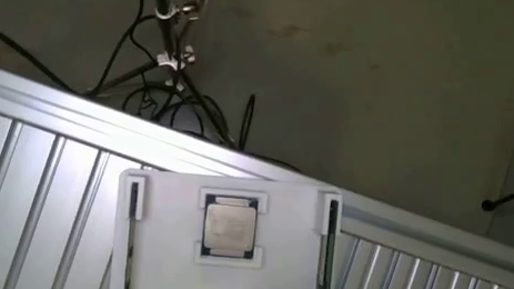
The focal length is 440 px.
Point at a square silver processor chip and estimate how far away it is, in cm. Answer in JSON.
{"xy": [229, 226], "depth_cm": 37.1}
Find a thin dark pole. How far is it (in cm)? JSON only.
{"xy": [489, 205], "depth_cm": 130.2}
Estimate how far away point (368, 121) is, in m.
1.286
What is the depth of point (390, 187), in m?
1.284
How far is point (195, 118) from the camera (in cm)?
124.9
